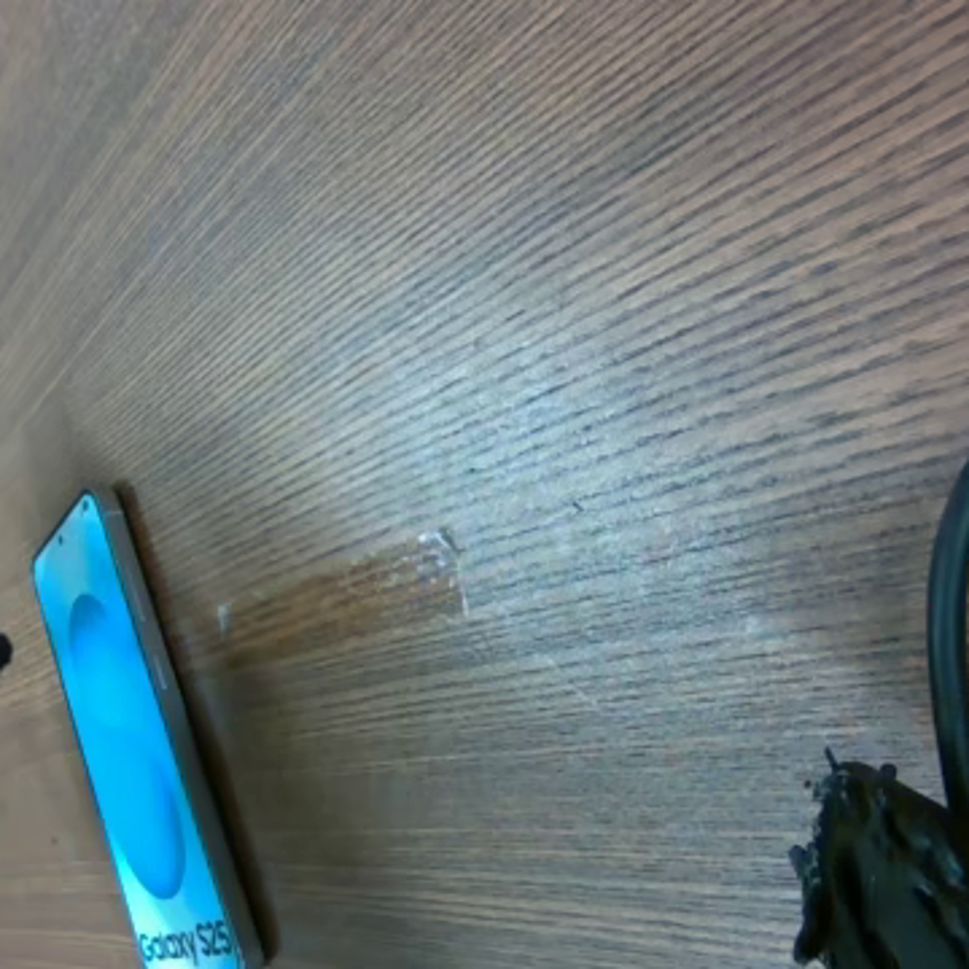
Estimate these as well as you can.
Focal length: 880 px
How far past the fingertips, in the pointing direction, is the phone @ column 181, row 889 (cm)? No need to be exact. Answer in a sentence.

The along-axis distance from the fingertips to the phone @ column 181, row 889 works out to 10 cm.

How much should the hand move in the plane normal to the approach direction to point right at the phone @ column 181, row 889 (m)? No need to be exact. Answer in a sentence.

It's 0.06 m to the left and 0.13 m down in the gripper's frame.

